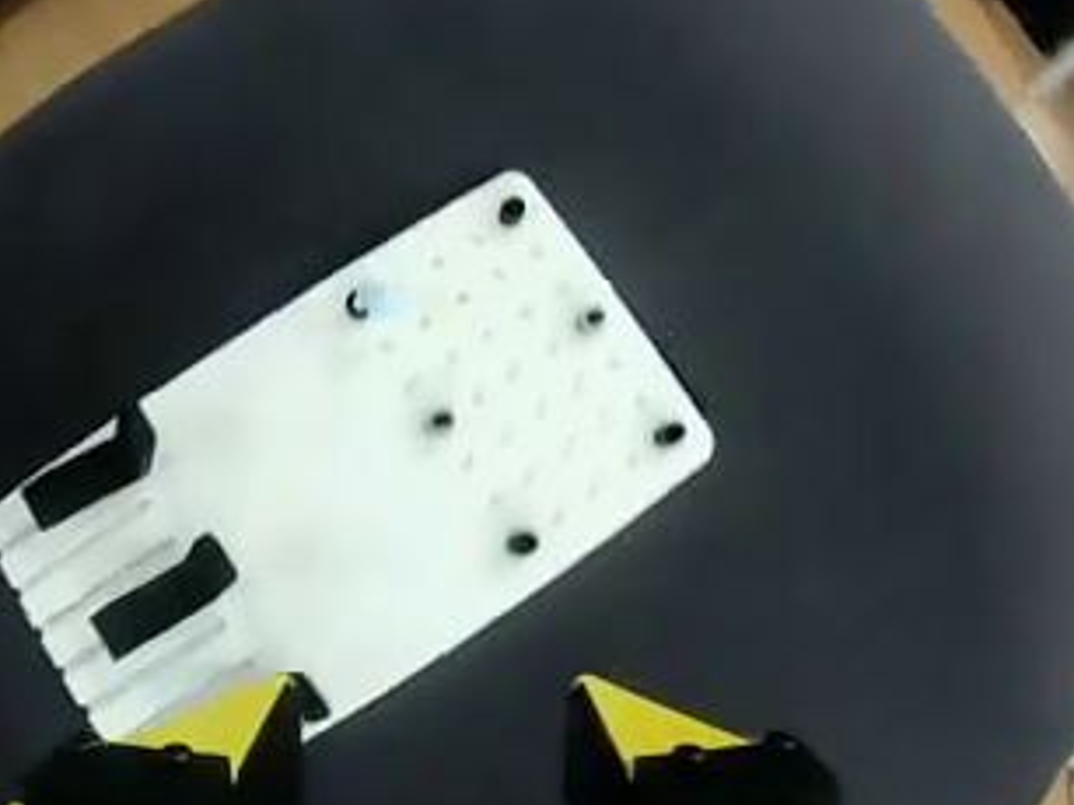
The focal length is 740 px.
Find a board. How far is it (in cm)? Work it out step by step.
Pixel: (435, 516)
Opposite edges: (240, 333), (449, 648)
Size in pixels = √((449 - 240)² + (648 - 333)²) = 378 px
Physical size ≈ 16.0 cm
Depth = focal length × physical size / size in pixels = 740 × 16.0 / 378 = 31.3 cm
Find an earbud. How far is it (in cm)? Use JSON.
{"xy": [358, 302], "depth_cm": 30.3}
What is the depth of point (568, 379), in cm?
31.9
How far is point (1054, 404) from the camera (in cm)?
35.5
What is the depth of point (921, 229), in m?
0.361
